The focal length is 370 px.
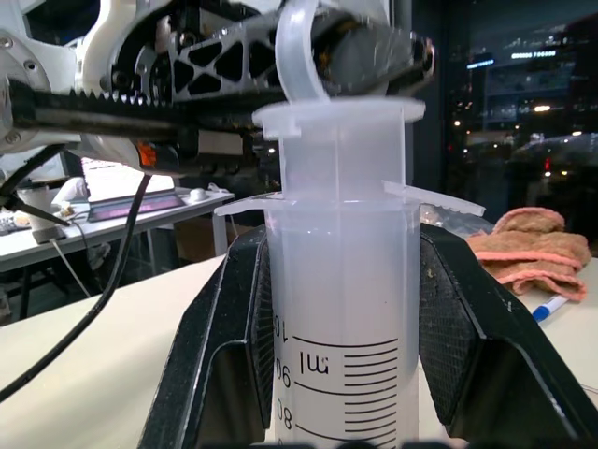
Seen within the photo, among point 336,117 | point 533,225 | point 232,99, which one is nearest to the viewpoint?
point 336,117

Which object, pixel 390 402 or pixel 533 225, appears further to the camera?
pixel 533 225

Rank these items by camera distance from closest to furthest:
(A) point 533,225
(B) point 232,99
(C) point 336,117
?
(C) point 336,117, (B) point 232,99, (A) point 533,225

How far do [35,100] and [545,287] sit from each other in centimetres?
52.8

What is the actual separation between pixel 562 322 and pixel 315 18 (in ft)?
1.556

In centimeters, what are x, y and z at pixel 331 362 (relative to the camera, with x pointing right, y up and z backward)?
(0.8, -2.9, -7.6)

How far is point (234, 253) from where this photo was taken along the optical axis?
79 millimetres

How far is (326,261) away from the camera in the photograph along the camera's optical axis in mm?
73

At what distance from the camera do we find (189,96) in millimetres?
108

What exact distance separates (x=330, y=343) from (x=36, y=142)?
0.546ft

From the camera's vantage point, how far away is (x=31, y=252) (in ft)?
2.897

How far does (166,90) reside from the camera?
0.120 m

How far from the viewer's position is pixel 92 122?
100 mm

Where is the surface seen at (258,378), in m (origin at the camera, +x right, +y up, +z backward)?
(-0.006, -0.027, -0.065)

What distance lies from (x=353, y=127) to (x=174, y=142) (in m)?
0.068

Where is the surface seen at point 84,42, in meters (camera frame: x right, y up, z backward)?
(-0.073, 0.063, -0.128)

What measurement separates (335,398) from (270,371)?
0.050 ft

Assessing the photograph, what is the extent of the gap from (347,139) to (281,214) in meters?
0.020

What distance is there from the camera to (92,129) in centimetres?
10.2

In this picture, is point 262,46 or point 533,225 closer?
point 262,46

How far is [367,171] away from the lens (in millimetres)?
73

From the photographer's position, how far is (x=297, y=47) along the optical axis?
0.070 m

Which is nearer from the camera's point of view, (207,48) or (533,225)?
(207,48)
